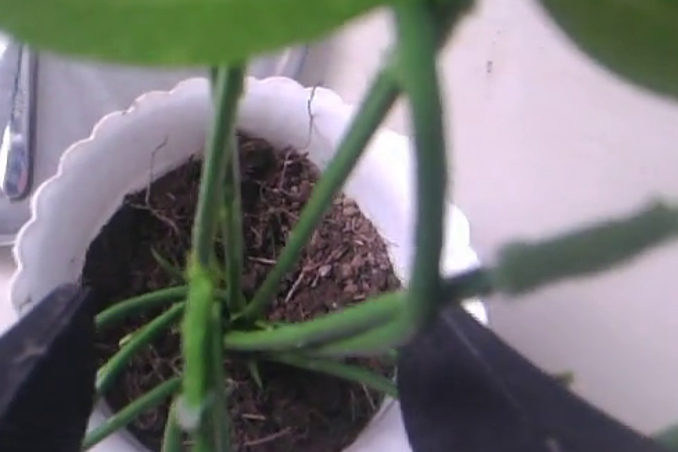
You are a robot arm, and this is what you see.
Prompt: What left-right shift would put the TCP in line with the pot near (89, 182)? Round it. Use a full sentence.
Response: Measured sideways from the fingers, the position of the pot near (89, 182) is 0.04 meters to the left.

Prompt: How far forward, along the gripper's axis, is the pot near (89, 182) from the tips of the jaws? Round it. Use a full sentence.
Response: For the fingertips to be even with the pot near (89, 182), the arm must advance 0.06 meters.

